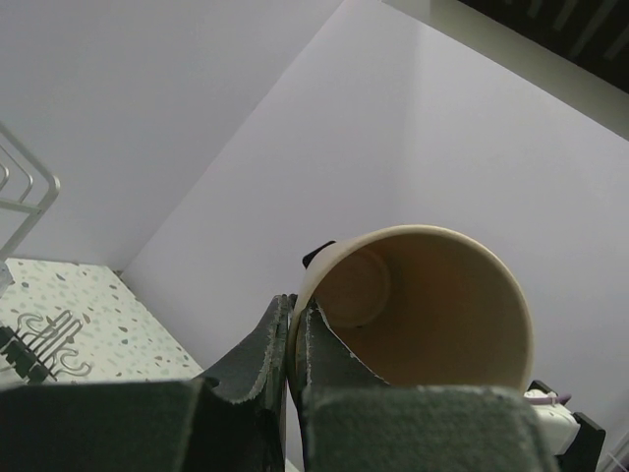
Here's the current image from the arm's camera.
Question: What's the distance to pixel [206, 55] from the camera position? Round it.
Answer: Around 73 cm.

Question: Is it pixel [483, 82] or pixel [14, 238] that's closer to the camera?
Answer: Pixel [14, 238].

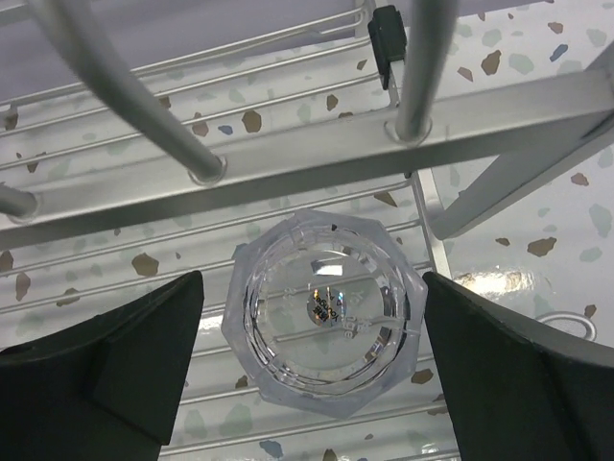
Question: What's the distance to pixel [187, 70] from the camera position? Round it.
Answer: Around 29 cm.

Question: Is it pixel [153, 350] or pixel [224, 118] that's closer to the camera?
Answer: Pixel [153, 350].

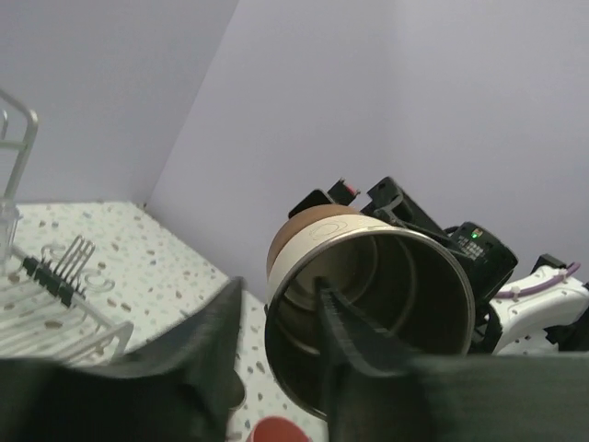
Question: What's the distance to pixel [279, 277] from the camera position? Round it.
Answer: Around 13 cm.

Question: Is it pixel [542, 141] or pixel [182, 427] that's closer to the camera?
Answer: Pixel [182, 427].

